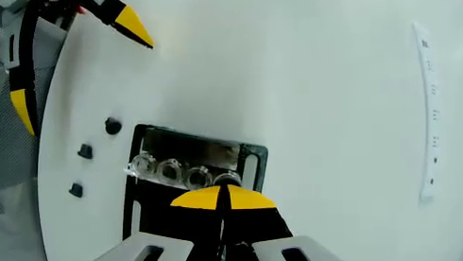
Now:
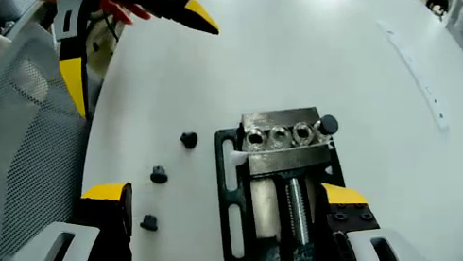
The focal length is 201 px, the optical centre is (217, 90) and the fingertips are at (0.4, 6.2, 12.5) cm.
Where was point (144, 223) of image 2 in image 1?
[72, 190]
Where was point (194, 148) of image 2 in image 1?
[116, 135]
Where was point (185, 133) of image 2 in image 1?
[109, 119]
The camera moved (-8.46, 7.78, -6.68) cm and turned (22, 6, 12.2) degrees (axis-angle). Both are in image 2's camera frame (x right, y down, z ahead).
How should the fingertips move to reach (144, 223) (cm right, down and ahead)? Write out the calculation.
In image 1: (72, 190)
Lens distortion: too large to triangulate
Estimated depth ≈ 15.8 cm
Right of the camera ≈ -7.2 cm
Down from the camera ≈ 13.2 cm
Offset = (right, down, depth) - fingertips = (-7.2, 13.2, 15.8) - (0.4, 6.2, 12.5) = (-7.6, 7.0, 3.3) cm
Is that point where the fingertips would close? no
